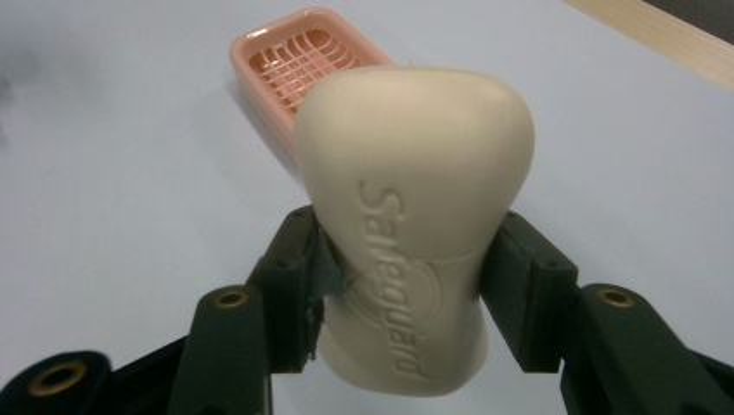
closest to cam between the surface at (x=515, y=241) and the dish at (x=298, y=66)? the surface at (x=515, y=241)
Is the separation between the surface at (x=385, y=360) and the camera under 5 inches? yes
What is the depth value of the surface at (x=331, y=353)? around 4.1 inches
